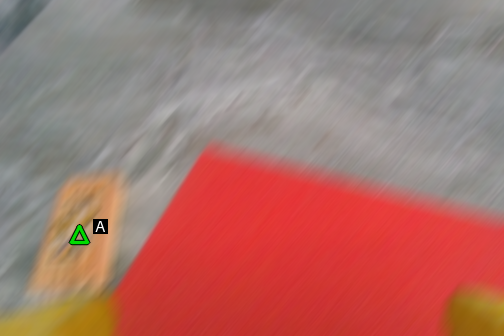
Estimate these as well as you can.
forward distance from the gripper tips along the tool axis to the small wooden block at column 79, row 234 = 6.4cm.
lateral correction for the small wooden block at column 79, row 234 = Left.
